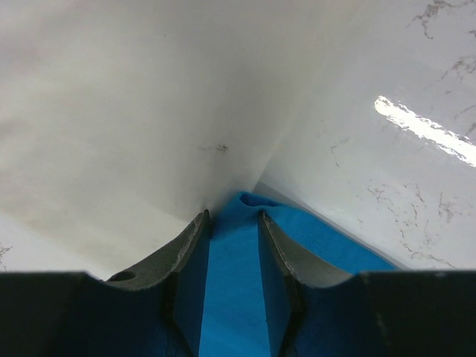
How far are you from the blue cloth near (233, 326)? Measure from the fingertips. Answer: 10.0 cm
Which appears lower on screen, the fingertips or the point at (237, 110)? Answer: the fingertips
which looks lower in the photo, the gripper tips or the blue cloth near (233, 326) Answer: the blue cloth near (233, 326)
